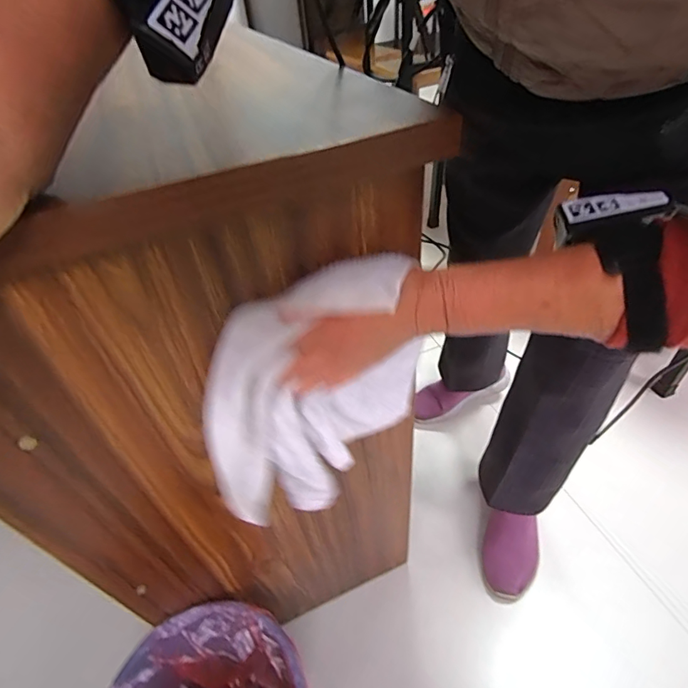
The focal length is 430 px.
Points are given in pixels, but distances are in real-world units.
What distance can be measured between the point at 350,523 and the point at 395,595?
0.296m

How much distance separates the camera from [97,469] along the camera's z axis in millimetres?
346

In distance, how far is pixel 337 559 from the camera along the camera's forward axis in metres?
0.671

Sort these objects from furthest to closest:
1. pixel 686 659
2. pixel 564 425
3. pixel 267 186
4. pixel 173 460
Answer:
pixel 686 659 → pixel 564 425 → pixel 173 460 → pixel 267 186

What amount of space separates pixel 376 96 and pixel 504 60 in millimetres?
154

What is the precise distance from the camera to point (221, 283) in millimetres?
290

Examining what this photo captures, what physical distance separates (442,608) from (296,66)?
0.848 meters

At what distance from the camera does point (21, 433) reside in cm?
29.7

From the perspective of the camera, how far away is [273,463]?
0.375 meters

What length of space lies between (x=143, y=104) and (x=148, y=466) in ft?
0.956

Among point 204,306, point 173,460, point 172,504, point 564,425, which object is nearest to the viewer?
point 204,306

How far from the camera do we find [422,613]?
76.9 cm

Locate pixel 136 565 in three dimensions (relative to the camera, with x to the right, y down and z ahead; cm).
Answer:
(-22.0, 23.5, 45.6)

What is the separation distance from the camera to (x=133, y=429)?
0.331 metres

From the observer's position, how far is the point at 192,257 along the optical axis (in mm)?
269

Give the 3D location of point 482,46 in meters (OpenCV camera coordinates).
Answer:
(0.098, -0.210, 0.304)

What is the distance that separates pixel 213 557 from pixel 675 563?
3.336 ft

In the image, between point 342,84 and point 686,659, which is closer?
point 342,84

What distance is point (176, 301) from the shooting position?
0.283 meters

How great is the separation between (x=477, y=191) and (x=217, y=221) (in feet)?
1.312

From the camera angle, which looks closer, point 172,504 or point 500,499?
point 172,504

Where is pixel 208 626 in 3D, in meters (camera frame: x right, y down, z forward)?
(-0.172, 0.358, 0.547)

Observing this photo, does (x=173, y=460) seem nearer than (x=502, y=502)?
Yes
